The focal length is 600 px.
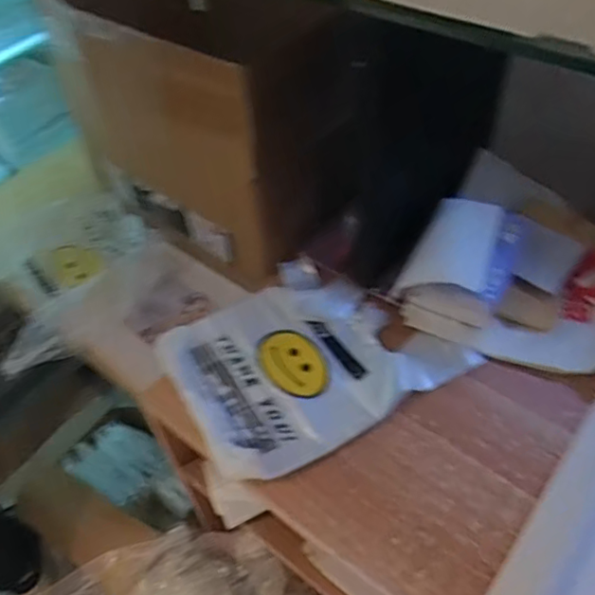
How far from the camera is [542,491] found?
599mm

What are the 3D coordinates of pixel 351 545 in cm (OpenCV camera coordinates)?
(5.2, 23.9, 57.7)

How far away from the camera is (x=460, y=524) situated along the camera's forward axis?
1.903ft

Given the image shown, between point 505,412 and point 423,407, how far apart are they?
0.301ft

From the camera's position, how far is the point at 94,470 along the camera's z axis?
129.8 cm

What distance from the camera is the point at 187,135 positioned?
2.271 ft

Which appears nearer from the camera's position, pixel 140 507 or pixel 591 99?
pixel 591 99

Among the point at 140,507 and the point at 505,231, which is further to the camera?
the point at 140,507

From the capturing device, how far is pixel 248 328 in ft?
2.46

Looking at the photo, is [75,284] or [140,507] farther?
[140,507]

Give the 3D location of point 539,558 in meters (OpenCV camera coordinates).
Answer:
(0.227, 0.245, 0.560)

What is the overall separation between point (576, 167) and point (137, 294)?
677 mm

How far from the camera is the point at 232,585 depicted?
81.1 centimetres

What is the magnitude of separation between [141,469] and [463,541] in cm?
88.3

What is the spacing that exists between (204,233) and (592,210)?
58.1 centimetres

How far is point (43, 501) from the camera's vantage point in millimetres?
1202

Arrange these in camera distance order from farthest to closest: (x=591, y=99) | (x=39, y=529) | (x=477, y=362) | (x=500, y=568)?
(x=39, y=529) > (x=591, y=99) > (x=477, y=362) > (x=500, y=568)

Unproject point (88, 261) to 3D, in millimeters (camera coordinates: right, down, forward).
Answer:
(-319, -54, 913)

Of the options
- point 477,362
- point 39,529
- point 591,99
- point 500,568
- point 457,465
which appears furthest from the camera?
point 39,529

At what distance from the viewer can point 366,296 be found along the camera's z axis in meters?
0.77

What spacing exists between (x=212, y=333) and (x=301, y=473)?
21.4 centimetres

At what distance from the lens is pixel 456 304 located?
698mm

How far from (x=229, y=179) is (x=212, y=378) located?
0.23 metres
